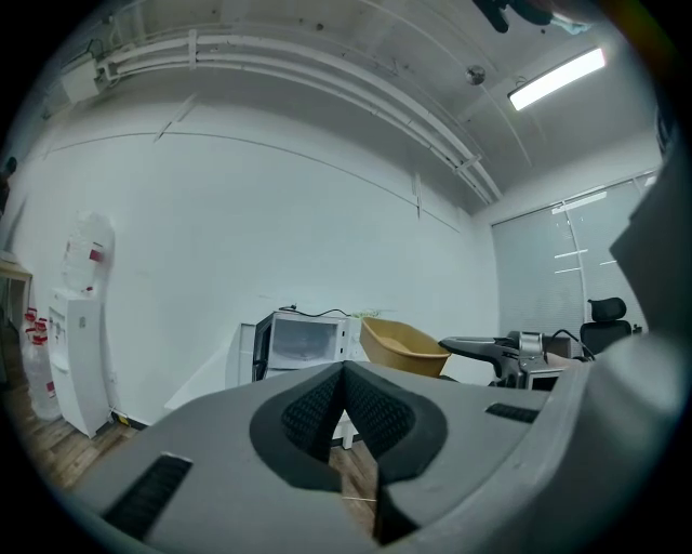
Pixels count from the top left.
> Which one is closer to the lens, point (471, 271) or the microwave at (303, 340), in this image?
The microwave at (303, 340), it seems.
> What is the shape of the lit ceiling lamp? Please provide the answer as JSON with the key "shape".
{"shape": "long rectangle"}
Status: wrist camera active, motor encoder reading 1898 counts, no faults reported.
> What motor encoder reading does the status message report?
The reported motor encoder reading is 1898 counts.
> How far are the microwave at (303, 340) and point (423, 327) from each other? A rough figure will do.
approx 119 cm
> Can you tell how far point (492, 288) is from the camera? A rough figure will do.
I'd say 198 cm.
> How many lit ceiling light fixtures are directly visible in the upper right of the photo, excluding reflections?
There is one lit ceiling light fixture directly visible.
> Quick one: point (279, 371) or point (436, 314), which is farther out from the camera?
I think point (436, 314).
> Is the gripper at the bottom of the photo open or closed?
Slightly open.
